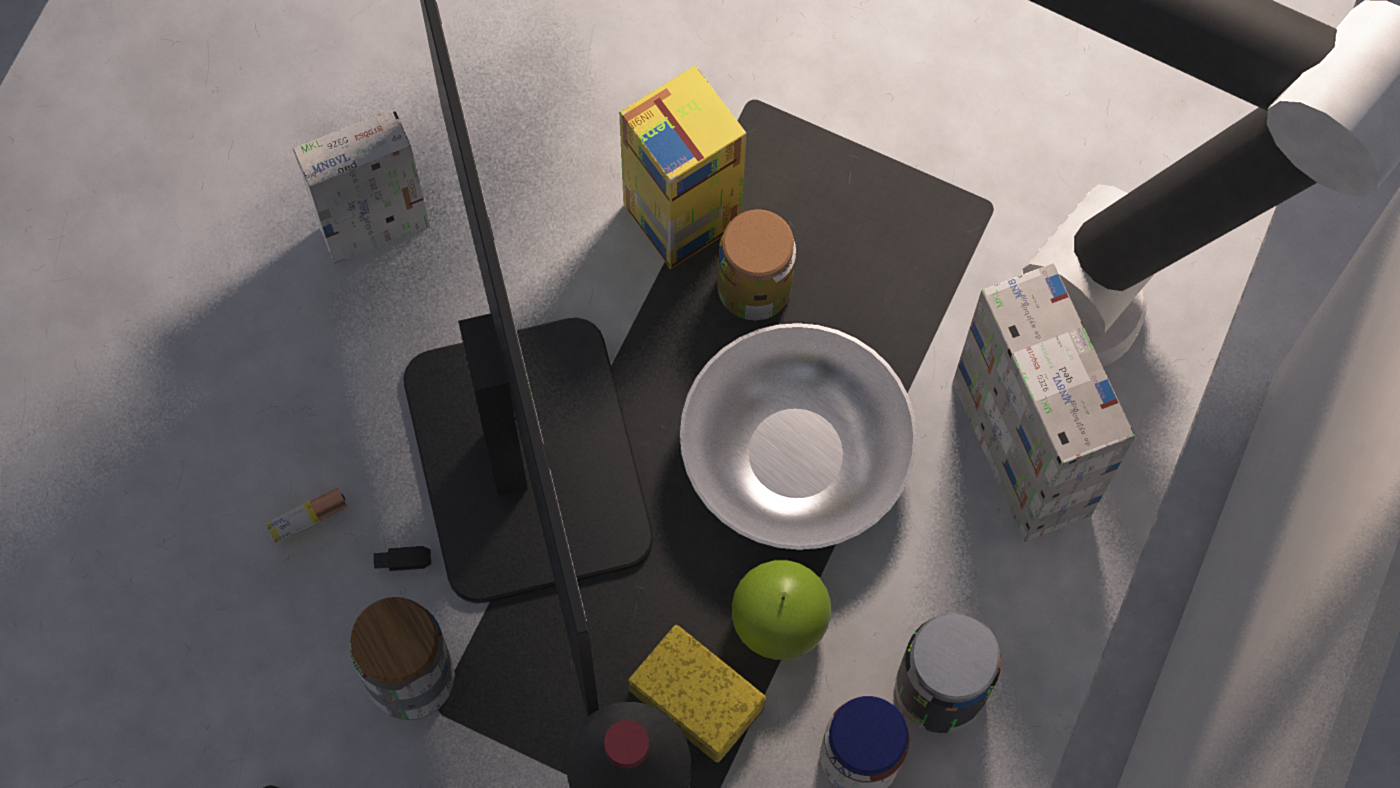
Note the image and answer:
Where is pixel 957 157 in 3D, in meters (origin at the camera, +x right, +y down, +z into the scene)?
(0.220, -0.202, 2.255)

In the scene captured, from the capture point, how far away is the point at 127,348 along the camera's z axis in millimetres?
2192

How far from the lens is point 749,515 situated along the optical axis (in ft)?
7.00

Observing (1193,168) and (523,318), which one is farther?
(523,318)

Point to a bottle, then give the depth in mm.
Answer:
[628, 750], 1776 mm

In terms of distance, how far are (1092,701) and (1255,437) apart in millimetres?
366

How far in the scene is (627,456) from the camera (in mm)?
2156

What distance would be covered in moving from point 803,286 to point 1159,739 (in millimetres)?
823

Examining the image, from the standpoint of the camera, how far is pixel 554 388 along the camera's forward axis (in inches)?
85.60

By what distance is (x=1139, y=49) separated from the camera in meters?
1.69

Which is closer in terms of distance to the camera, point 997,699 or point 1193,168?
point 1193,168

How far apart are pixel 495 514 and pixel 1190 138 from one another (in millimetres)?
679

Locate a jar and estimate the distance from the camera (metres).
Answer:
(864,744), 1.995 metres

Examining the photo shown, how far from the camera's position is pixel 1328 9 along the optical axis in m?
2.30

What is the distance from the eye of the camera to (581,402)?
2.17 meters

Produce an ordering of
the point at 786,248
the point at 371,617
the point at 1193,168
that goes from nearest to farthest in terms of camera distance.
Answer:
the point at 1193,168 → the point at 371,617 → the point at 786,248

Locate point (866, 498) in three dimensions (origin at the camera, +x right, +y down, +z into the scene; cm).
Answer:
(13.5, 8.5, 213.8)

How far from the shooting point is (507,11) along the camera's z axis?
7.528 ft

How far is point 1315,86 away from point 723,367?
677 millimetres
